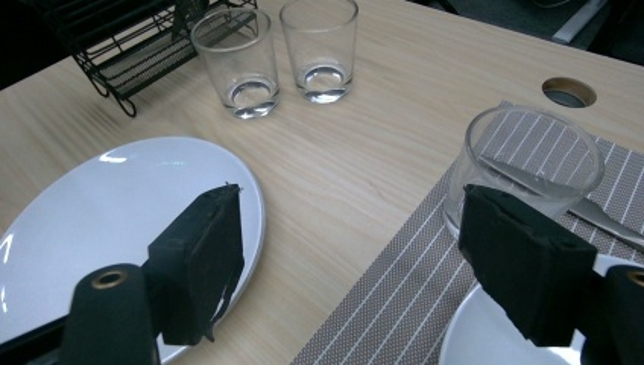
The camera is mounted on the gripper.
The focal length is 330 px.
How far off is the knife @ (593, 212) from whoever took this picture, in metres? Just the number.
0.253

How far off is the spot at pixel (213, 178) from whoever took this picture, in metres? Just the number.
0.288

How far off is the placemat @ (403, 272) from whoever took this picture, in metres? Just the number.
0.239

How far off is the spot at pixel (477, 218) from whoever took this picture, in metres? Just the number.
0.087

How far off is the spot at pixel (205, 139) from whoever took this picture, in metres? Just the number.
0.337

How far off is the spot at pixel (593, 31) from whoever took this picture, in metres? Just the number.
1.476

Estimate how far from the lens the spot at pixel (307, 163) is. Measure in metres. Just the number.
0.307

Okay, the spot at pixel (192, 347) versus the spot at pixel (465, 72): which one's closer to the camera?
spot at pixel (192, 347)

